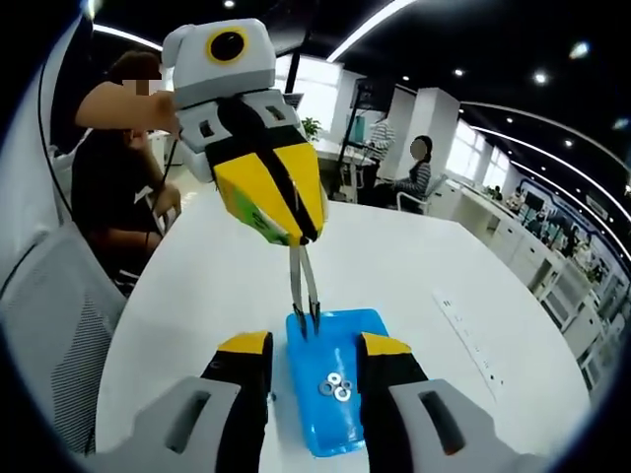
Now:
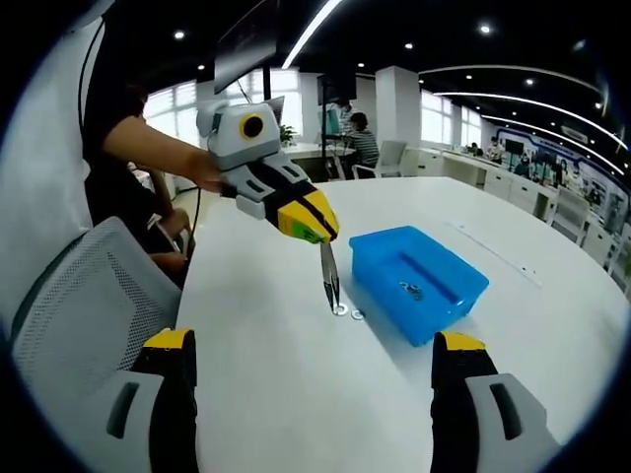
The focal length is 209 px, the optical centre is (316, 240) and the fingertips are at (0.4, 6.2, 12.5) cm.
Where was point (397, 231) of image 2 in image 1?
[357, 312]
